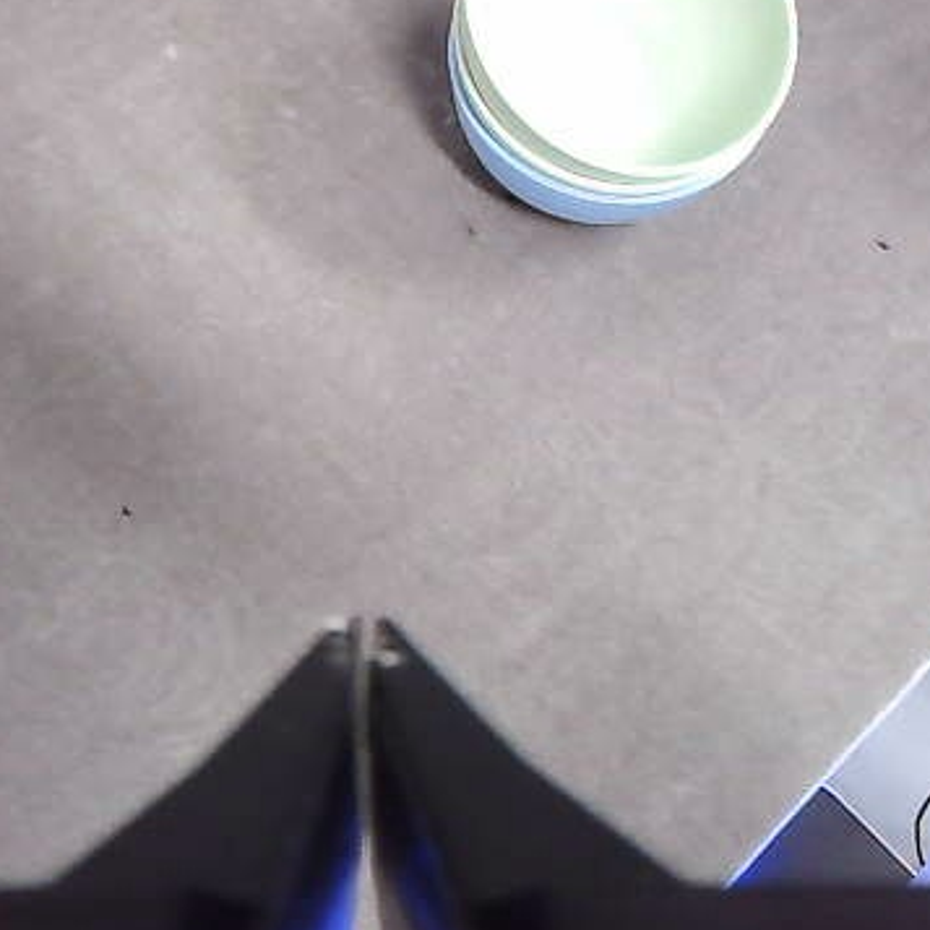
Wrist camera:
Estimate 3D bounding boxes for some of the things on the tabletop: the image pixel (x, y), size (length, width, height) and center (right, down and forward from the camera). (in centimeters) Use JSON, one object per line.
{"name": "blue bowl", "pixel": [537, 188], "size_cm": [12.0, 3.3, 4.2], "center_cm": [3.5, -12.5, 51.2]}

